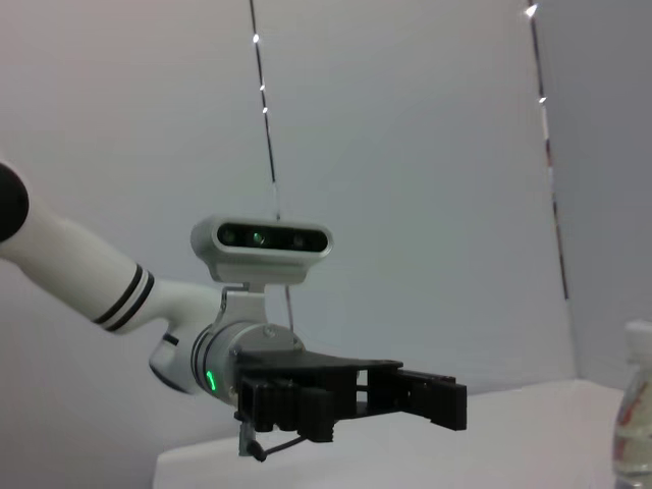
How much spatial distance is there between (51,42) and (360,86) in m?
0.419

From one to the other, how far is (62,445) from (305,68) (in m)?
0.602

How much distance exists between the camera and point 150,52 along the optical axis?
84.6 cm

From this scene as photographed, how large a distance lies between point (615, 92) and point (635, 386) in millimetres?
551

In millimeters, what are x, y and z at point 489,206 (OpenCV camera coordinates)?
(227, -57, 896)

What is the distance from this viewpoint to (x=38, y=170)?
824mm

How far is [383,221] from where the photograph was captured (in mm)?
879

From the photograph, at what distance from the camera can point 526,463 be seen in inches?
24.15

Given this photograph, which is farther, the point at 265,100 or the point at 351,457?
the point at 265,100

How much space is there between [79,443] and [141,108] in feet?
1.484

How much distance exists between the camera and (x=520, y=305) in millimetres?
899

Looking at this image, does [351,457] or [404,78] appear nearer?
[351,457]

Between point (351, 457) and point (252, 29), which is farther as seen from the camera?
point (252, 29)

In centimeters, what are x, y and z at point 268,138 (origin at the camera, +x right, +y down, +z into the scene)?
(-9.0, -15.1, 86.5)

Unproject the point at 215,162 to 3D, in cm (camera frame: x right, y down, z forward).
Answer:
(-16.2, -11.5, 85.3)

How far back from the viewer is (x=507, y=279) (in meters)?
0.898

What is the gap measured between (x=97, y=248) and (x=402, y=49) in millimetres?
570

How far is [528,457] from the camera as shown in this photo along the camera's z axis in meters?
0.625

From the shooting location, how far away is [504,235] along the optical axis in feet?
2.947

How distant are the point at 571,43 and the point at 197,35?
1.658 ft

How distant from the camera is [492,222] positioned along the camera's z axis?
2.941ft
